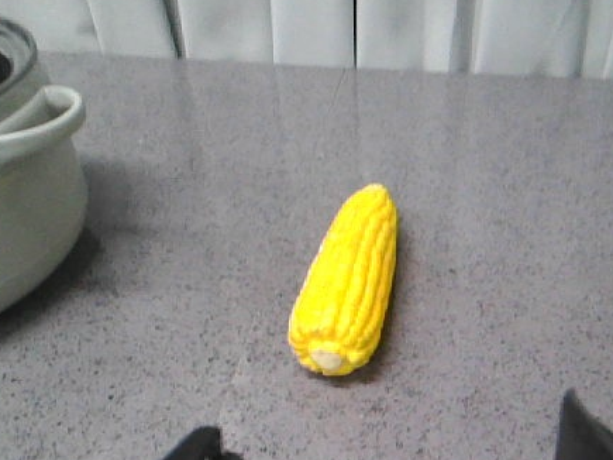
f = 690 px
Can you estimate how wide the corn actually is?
around 4.9 centimeters
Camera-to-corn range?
around 38.2 centimeters
